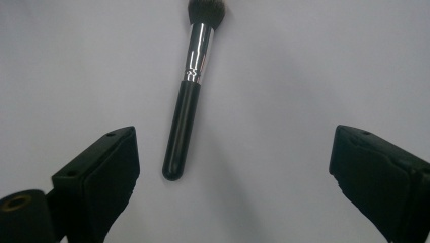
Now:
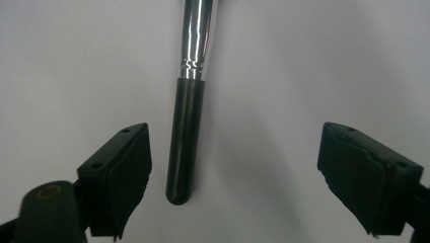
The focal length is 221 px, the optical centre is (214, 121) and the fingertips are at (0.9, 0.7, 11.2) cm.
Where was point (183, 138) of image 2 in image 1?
[181, 123]
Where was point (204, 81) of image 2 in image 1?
[200, 85]
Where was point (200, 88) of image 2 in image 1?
[197, 90]
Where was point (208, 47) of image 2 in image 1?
[205, 62]
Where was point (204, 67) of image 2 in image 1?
[201, 75]
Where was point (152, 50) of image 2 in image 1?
[161, 62]
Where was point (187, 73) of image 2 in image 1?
[188, 77]
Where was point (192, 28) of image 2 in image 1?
[194, 48]
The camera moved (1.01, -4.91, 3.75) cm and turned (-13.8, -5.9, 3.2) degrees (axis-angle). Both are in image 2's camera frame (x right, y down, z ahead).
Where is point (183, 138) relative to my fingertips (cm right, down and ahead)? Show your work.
Match in image 1: (181, 123)
Lens distortion: small
Corrected for the turn = (181, 123) rotated by (13.8, 5.9, -3.2) degrees = (202, 70)
Disparity in y = 70 - 138 = -68 px
Pixels from centre = 70 - 121 = -51 px
Depth = (focal length * move down - pixels from centre * move ahead) / disparity = (221 * (-4.91) - (-51) * 3.75) / (-68) = (-1085.11 - (-191.25)) / (-68) = -893.86 / (-68) = 13.1 cm
Right of the camera = (x - centre x) * depth / focal length = (183 - 214) * 13.1 / 221 = -1.8 cm
Down from the camera = (y - centre y) * depth / focal length = (138 - 121) * 13.1 / 221 = 1.0 cm
Offset = (right, down, depth) - fingertips = (-1.8, 1.0, 13.1) - (0.9, 0.7, 11.2) = (-2.7, 0.3, 1.9) cm
Between the fingers? no
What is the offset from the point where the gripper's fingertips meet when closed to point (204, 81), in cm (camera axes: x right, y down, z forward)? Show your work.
Match in image 1: (200, 85)
Lens distortion: small
Corrected for the turn = (200, 85) rotated by (13.8, 5.9, -3.2) degrees = (219, 27)
Disparity in y = 27 - 81 = -54 px
Pixels from centre = 27 - 121 = -94 px
Depth = (focal length * move down - pixels from centre * move ahead) / disparity = (221 * (-4.91) - (-94) * 3.75) / (-54) = (-1085.11 - (-352.5)) / (-54) = -732.61 / (-54) = 13.6 cm
Right of the camera = (x - centre x) * depth / focal length = (204 - 214) * 13.6 / 221 = -0.6 cm
Down from the camera = (y - centre y) * depth / focal length = (81 - 121) * 13.6 / 221 = -2.5 cm
Offset = (right, down, depth) - fingertips = (-0.6, -2.5, 13.6) - (0.9, 0.7, 11.2) = (-1.5, -3.2, 2.4) cm
Between the fingers? no
